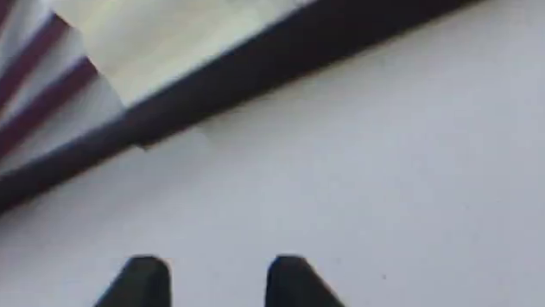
(1) Is it more than 13 cm from the camera to the spot at pixel (402, 13)? Answer yes or no.
Solution: yes
(2) Estimate depth: the spot at pixel (35, 13). Answer in cm.
Solution: 21.7 cm
(3) Camera distance of the spot at pixel (47, 87) (cm)?
Solution: 21.5 cm
(4) Can you tell how far the spot at pixel (311, 223) is from the camera (cm)?
Solution: 21.2 cm
(5) how far away is the spot at pixel (9, 129) from the spot at pixel (358, 103)
Answer in cm.
Solution: 9.8 cm
